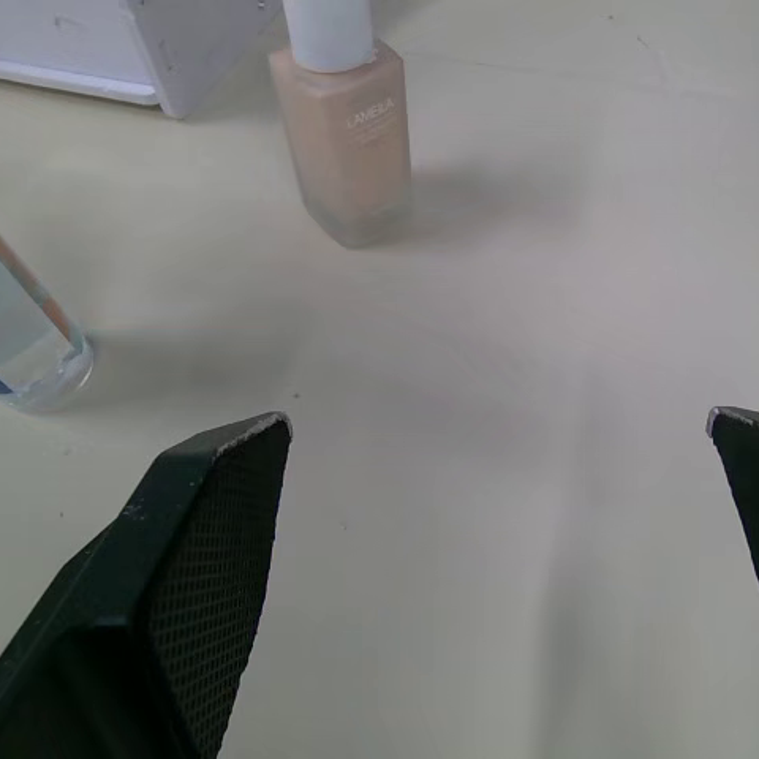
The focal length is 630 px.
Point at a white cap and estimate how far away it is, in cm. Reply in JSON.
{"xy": [329, 30], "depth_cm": 18.0}
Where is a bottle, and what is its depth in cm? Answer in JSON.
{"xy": [340, 79], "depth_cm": 19.1}
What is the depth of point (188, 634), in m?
0.063
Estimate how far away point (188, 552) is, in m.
0.063
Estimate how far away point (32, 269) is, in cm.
23.8
